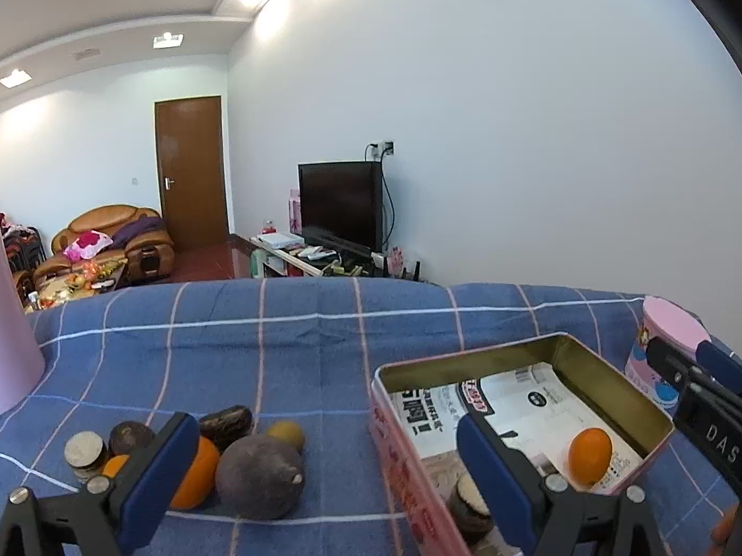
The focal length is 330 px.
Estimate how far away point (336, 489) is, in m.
0.178
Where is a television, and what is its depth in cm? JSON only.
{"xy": [339, 195], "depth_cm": 164.7}
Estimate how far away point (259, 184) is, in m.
3.012
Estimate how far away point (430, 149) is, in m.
1.219
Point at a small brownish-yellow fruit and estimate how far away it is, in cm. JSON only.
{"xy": [289, 431], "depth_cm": 20.0}
